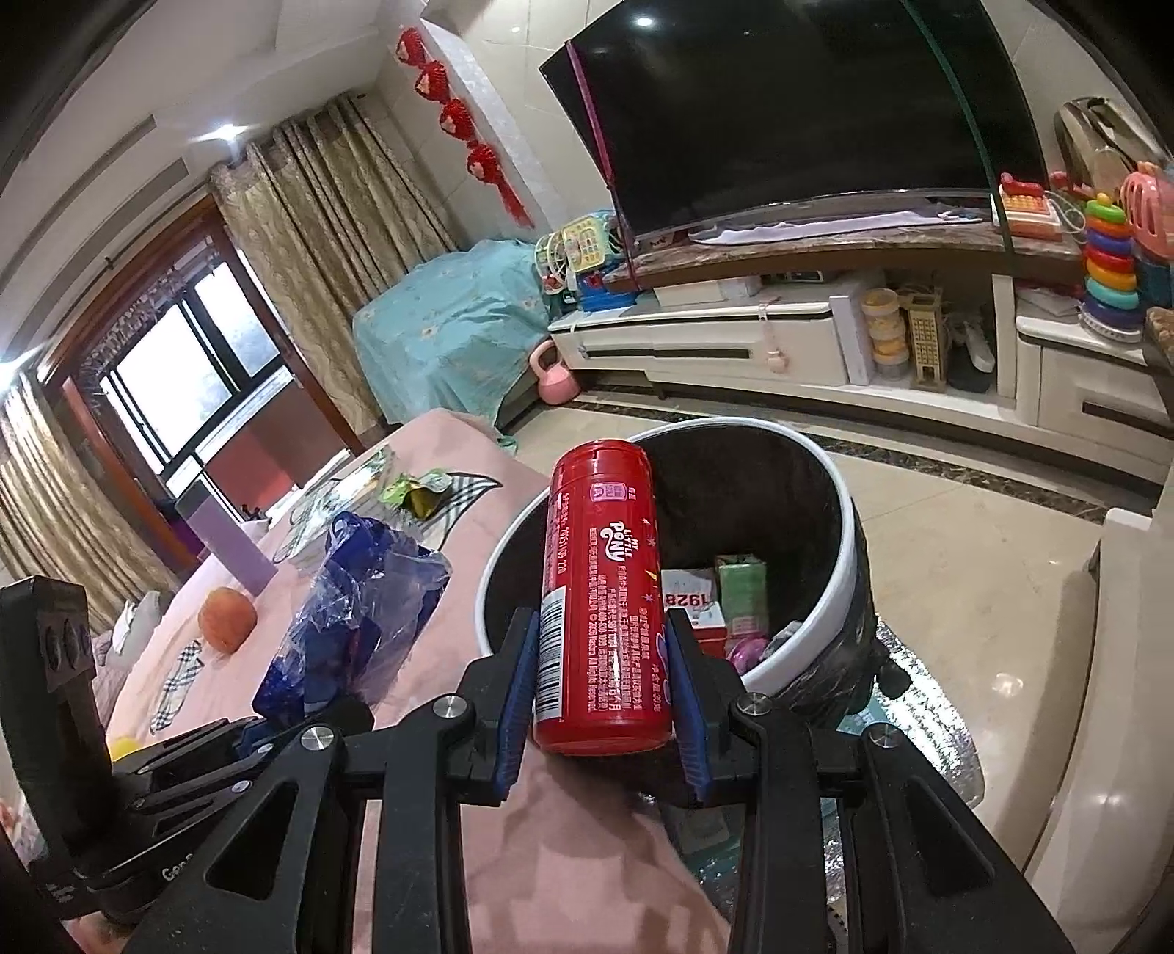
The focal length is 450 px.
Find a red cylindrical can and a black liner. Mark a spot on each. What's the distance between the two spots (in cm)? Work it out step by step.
Red cylindrical can: pixel (602, 602), depth ≈ 10.4 cm
Black liner: pixel (863, 624), depth ≈ 15.8 cm
Gap in the image plane ≈ 11.2 cm
Depth gap = 15.8 − 10.4 = 5.4 cm
Distance = √(gap in the image plane² + depth gap²) = √(11.2² + 5.4²) = 12.4 cm
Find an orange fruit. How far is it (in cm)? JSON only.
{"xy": [228, 621], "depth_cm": 43.2}
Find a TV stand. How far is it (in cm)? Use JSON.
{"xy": [808, 338], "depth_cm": 88.6}
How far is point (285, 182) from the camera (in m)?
1.553
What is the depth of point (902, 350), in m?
0.771
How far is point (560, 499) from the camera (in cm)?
13.2
